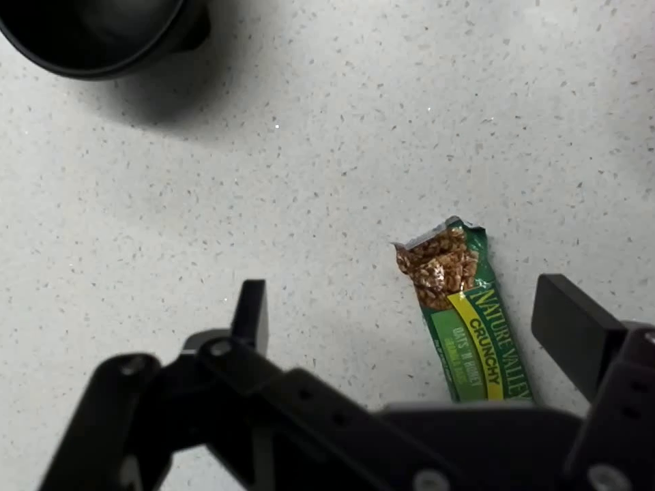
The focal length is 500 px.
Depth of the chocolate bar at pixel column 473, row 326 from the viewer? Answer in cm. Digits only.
26.4
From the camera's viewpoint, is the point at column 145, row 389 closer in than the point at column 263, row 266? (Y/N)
Y.
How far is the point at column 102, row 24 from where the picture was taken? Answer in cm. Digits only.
28.5
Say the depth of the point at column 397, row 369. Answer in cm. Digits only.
29.2
